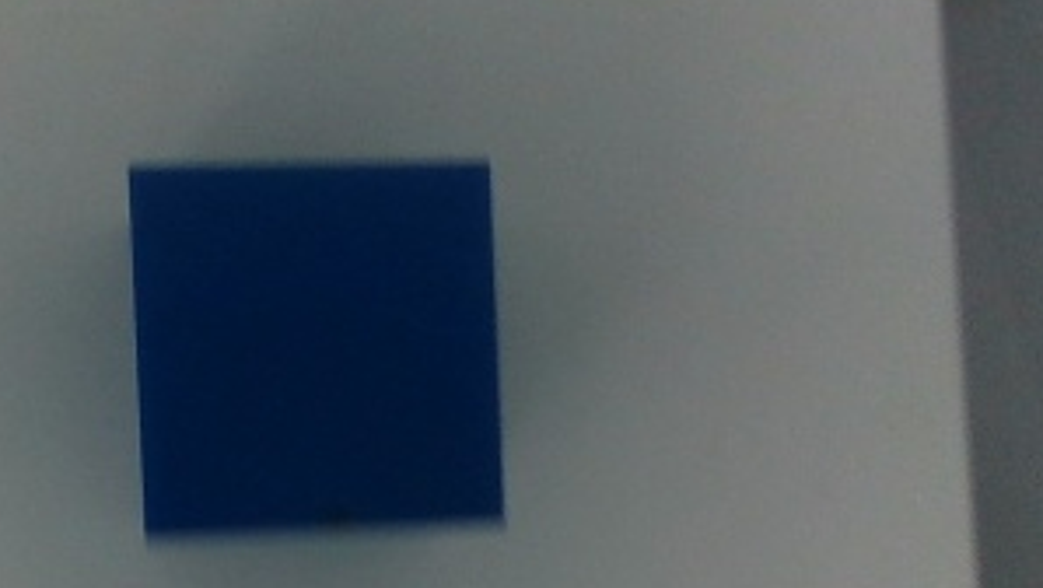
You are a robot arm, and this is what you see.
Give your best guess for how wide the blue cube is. 5.1 cm
